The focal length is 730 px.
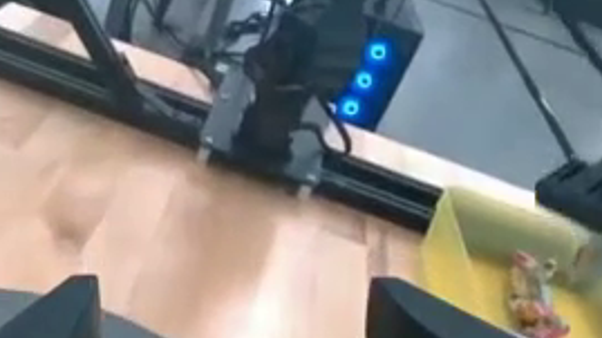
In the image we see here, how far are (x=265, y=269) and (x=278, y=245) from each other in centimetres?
4.1

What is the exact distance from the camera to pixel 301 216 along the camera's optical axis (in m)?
0.699

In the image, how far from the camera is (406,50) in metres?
2.686

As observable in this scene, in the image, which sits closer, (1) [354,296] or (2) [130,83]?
(1) [354,296]

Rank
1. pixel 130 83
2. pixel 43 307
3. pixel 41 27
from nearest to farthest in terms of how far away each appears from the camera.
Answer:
pixel 43 307 < pixel 130 83 < pixel 41 27

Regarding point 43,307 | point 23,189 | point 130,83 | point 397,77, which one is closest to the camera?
point 43,307

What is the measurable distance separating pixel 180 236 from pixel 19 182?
0.142 metres

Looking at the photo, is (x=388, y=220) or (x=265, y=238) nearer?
(x=265, y=238)

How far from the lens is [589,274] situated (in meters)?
0.746

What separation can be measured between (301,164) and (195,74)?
0.710ft

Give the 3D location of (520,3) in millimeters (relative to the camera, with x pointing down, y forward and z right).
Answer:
(-1099, 5204, 1425)

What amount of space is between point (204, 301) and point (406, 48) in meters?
2.238

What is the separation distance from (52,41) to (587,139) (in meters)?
3.454

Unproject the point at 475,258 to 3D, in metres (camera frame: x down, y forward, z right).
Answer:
(0.088, 0.746, 0.166)

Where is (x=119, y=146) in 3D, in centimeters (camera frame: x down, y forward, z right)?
(-2.2, 67.8, -17.4)

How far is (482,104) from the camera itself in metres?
3.808

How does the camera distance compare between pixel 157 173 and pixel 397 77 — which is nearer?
pixel 157 173

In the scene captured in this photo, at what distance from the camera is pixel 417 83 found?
3.749m

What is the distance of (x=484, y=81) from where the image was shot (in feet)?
13.529

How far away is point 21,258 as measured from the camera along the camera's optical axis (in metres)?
0.504

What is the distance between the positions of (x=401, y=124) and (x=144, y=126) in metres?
2.579

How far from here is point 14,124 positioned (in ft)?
2.117

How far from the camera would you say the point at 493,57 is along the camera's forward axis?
14.805ft
